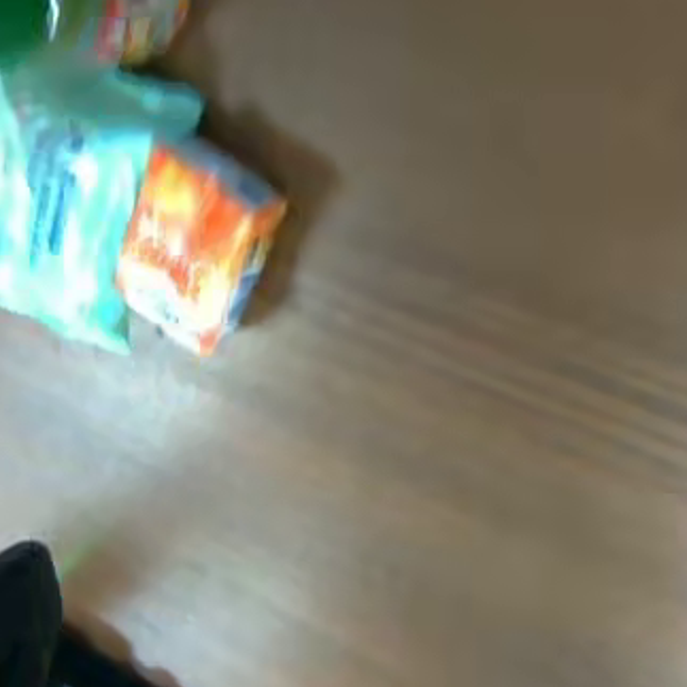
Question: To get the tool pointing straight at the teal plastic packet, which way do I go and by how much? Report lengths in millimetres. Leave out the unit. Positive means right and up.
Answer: (-151, 4)

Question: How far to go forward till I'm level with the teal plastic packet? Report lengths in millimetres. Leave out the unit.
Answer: 193

